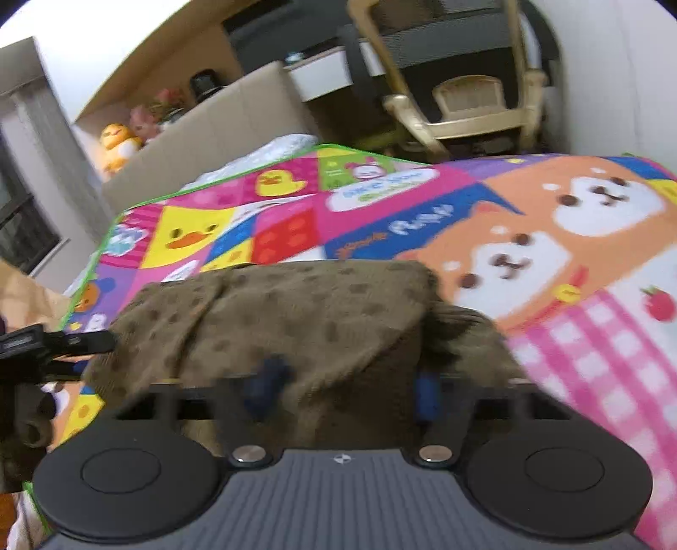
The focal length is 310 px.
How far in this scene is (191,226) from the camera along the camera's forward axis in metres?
0.633

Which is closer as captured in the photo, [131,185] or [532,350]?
[532,350]

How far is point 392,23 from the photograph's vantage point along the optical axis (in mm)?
630

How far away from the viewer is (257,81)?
106.6cm

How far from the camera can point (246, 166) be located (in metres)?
0.996

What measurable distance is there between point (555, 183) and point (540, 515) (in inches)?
12.97

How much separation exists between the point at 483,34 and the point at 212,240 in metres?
0.886

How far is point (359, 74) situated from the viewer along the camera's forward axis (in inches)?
29.39

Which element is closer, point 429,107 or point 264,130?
point 429,107

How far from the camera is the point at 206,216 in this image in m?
0.659

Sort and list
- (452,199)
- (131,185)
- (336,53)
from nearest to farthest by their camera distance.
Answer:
(452,199), (336,53), (131,185)

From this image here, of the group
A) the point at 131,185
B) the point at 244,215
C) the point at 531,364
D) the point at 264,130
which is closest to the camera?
the point at 531,364

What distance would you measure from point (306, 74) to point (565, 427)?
54.80 inches

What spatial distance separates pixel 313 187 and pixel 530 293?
626 mm

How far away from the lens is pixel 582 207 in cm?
22.3

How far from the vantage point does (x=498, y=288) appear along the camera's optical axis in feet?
0.663

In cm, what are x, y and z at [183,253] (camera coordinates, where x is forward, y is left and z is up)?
(55.7, 31.9, 6.9)

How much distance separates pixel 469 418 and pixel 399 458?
2.4cm

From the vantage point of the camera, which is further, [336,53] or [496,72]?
[336,53]

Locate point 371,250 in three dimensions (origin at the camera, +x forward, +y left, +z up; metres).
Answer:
(0.296, -0.024, 0.036)

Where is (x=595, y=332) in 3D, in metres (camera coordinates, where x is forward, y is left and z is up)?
(0.143, -0.148, -0.026)

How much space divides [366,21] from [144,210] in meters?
0.754

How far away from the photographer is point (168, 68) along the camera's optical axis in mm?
1415
